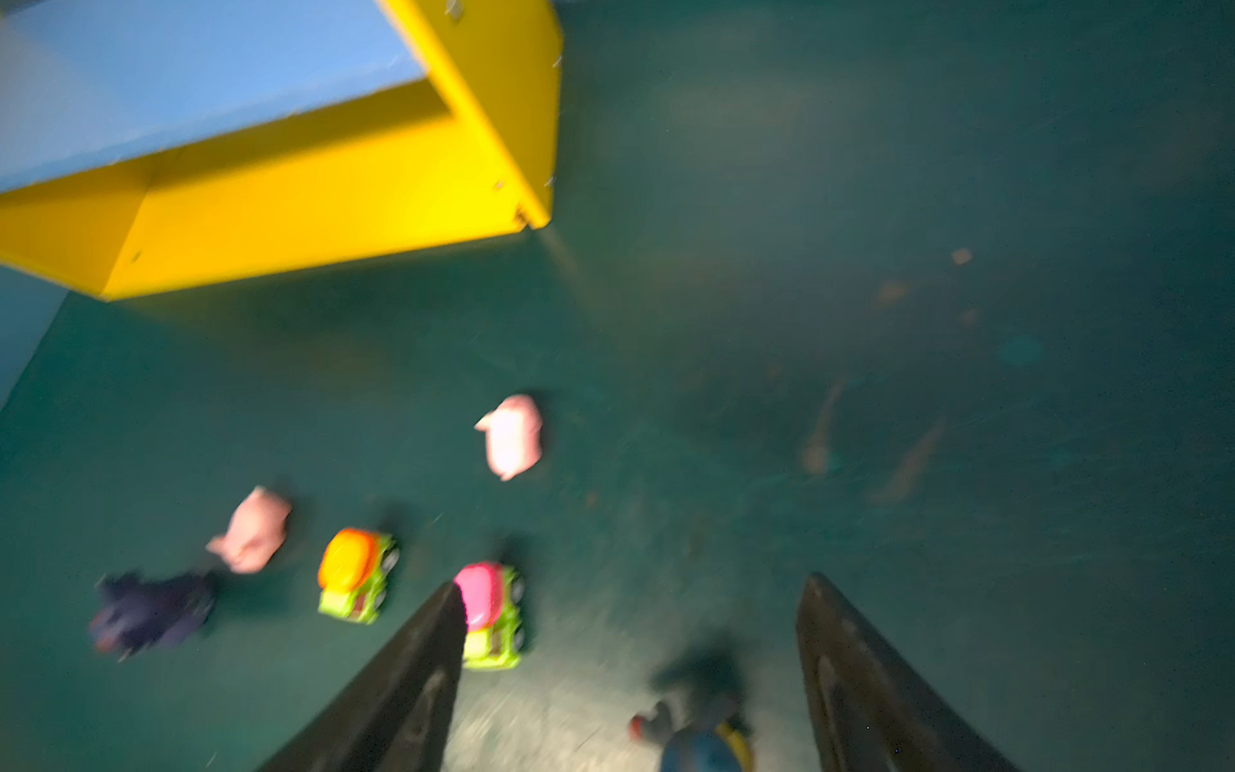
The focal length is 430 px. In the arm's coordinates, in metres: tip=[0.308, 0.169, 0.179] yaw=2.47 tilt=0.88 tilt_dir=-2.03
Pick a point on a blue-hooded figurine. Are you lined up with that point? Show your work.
Blue-hooded figurine: pixel (695, 742)
Spot straight below the gripper: (689, 566)
Error right in the picture ≈ 0.002 m
Error up in the picture ≈ -0.061 m
Picture right, in the arm's axes = (cos(yaw), sin(yaw)) = (cos(2.47), sin(2.47)) = (-0.783, 0.622)
Picture up, in the arm's axes = (-sin(yaw), cos(yaw)) = (-0.622, -0.783)
Move = error right × picture right + error up × picture up = 0.002 × (-0.783, 0.622) + (-0.061) × (-0.622, -0.783) = (0.036, 0.049) m
Target = tip + move = (0.308, 0.169) + (0.036, 0.049) = (0.344, 0.218) m
Length of the move = √(0.036² + 0.049²) = 0.061 m
Lined up (within 0.02 m)? 0.061 ≥ 0.02, so no
